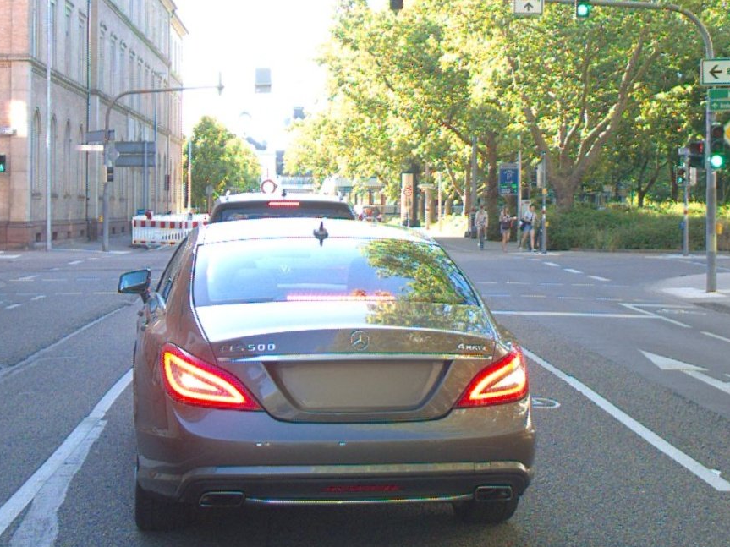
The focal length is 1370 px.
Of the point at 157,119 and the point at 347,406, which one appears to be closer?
the point at 347,406

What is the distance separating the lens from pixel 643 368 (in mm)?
13938

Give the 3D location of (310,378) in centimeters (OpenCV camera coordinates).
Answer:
(-23, 41, 569)

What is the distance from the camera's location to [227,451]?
18.3 ft

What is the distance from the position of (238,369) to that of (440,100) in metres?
60.9

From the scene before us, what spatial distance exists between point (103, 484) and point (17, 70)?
3796cm

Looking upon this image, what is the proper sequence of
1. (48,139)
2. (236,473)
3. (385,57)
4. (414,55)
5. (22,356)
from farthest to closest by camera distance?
(385,57) > (414,55) > (48,139) > (22,356) > (236,473)

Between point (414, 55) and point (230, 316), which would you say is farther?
point (414, 55)

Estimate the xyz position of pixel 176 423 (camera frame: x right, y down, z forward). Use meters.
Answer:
(-0.81, 0.61, 5.83)

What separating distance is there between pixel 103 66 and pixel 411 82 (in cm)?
1550

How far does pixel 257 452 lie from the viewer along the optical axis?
562 cm

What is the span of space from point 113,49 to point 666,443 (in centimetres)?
5549

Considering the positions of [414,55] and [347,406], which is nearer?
[347,406]

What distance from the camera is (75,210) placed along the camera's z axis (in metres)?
53.3

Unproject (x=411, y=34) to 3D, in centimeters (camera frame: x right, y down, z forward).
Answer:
(227, -1107, 6584)

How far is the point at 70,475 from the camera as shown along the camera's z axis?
791 cm

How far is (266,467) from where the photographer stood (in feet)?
18.3

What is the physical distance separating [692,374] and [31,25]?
114ft

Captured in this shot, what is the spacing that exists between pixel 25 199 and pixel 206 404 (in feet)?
130

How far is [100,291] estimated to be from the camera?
25.1 metres

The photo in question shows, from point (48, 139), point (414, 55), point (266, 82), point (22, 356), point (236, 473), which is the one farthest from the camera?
point (414, 55)

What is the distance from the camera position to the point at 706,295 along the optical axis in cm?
2560

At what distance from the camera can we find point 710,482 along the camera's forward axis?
7.88 m
